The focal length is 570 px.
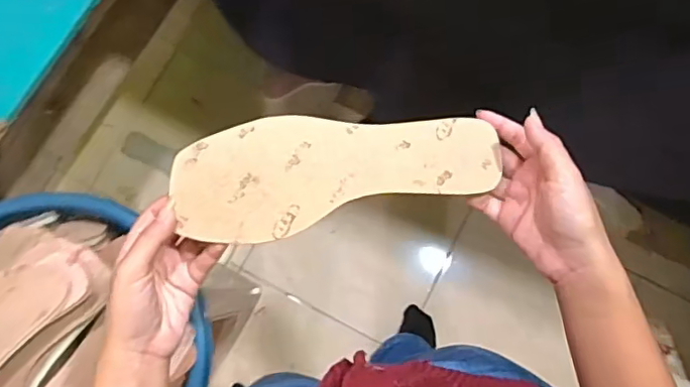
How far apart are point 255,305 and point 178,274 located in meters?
0.86

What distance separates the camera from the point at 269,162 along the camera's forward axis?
40.7 centimetres

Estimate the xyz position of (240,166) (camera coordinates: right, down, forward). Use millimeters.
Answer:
(-74, -19, 405)

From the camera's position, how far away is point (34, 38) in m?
0.76

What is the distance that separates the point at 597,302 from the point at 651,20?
0.45 m

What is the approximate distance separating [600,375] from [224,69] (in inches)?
49.72

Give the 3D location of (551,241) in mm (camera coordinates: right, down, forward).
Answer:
(140, 32, 386)

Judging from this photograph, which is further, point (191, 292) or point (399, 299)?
point (399, 299)

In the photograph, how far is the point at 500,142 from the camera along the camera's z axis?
1.429 ft

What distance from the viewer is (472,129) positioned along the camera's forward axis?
43.4cm

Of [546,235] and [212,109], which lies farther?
[212,109]

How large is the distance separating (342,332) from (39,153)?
0.71 meters

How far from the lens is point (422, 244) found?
1.28 meters

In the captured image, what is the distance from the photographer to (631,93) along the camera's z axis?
0.74 metres

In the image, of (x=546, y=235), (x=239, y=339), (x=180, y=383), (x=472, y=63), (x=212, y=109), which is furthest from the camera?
(x=212, y=109)

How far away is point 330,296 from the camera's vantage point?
1270 mm

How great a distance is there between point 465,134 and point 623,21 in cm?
39.3

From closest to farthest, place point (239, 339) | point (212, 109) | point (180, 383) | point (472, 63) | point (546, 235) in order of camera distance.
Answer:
point (546, 235) < point (180, 383) < point (472, 63) < point (239, 339) < point (212, 109)

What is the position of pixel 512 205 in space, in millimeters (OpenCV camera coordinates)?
(126, 9, 426)

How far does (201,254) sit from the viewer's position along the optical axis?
0.42 meters

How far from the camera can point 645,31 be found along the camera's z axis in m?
0.68

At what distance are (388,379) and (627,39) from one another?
540mm

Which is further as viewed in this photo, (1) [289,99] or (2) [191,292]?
(1) [289,99]
